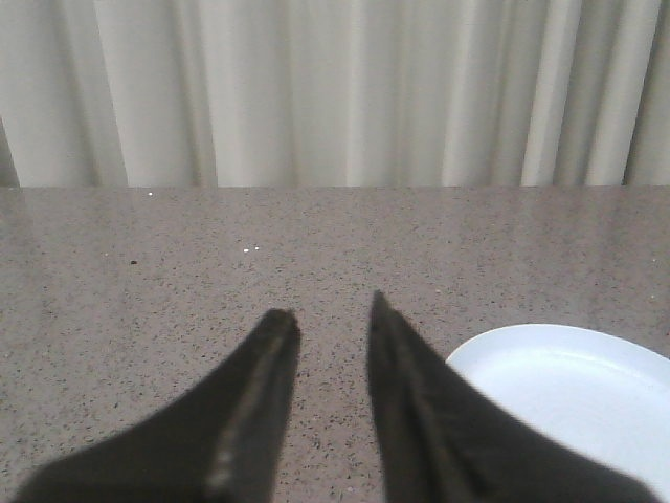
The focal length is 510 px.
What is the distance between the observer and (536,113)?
0.666 m

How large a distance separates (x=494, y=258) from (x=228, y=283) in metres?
0.267

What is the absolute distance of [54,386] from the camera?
37.3cm

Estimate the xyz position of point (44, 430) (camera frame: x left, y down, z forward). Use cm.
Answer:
(18.9, 13.1, 33.6)

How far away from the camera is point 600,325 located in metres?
0.426

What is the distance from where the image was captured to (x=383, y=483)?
29.2 cm

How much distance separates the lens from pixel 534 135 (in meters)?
0.677

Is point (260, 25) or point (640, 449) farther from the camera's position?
point (260, 25)

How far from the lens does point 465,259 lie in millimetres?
522

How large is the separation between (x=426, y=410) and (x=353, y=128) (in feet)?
2.003

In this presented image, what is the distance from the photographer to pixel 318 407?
1.145 feet

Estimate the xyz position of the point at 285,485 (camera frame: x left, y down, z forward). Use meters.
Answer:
(0.029, 0.147, 0.296)

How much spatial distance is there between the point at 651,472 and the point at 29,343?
1.472 ft

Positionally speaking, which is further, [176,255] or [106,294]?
[176,255]

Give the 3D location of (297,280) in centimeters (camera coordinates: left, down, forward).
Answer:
(3.7, 5.0, 49.4)

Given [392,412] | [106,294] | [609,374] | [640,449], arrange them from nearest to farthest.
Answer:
[392,412] → [640,449] → [609,374] → [106,294]

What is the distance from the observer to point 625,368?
372 mm

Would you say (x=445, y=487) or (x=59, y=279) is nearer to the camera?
(x=445, y=487)

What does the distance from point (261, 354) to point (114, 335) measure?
37.5cm

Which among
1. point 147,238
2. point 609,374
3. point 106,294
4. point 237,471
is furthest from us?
point 147,238

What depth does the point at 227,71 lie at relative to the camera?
2.076 feet

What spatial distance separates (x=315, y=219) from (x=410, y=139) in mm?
181

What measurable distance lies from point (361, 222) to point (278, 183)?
16.7 centimetres
